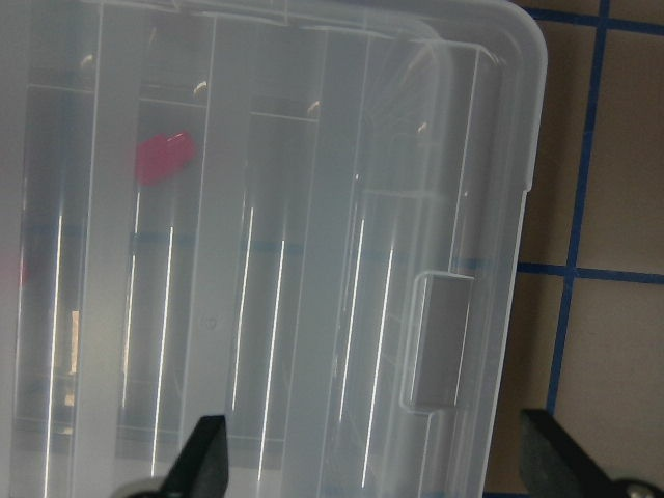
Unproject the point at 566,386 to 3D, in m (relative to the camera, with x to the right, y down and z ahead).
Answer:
(0.231, 0.142, 0.484)

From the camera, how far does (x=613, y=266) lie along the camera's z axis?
475 millimetres

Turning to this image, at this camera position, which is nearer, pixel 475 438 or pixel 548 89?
pixel 475 438

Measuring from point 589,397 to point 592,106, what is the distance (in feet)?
0.952

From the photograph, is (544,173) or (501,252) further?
(544,173)

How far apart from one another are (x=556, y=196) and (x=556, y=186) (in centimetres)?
1.0

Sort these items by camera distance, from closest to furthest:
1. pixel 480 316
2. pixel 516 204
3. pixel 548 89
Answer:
pixel 516 204 < pixel 480 316 < pixel 548 89

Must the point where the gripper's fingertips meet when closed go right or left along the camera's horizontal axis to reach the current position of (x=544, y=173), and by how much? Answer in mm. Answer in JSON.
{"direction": "right", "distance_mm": 187}

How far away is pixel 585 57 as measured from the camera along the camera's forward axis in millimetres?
454

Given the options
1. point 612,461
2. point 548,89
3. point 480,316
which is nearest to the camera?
point 480,316

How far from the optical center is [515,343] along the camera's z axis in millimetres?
476

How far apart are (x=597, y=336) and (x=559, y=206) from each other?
138 mm

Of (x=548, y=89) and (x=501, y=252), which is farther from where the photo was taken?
(x=548, y=89)

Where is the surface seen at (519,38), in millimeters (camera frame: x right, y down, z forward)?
(99, -113, 261)

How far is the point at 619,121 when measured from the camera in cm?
46.2

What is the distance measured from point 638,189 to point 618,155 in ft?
0.131

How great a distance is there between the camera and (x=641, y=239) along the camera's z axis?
0.474 meters

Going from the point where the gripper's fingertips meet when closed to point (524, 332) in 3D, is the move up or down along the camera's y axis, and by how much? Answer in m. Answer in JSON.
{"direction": "down", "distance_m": 0.026}

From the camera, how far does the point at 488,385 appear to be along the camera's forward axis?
0.294 meters

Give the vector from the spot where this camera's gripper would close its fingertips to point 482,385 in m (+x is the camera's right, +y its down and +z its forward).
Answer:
(0.078, 0.026, 0.136)

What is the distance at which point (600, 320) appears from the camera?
18.88 inches

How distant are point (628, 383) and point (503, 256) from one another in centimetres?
33.0

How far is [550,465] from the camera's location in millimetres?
124

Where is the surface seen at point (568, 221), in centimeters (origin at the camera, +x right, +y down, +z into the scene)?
(22.4, -2.4, 46.8)

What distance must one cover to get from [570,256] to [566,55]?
0.631ft

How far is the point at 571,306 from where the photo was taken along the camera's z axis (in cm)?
47.6

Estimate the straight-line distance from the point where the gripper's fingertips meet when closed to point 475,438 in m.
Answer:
0.181
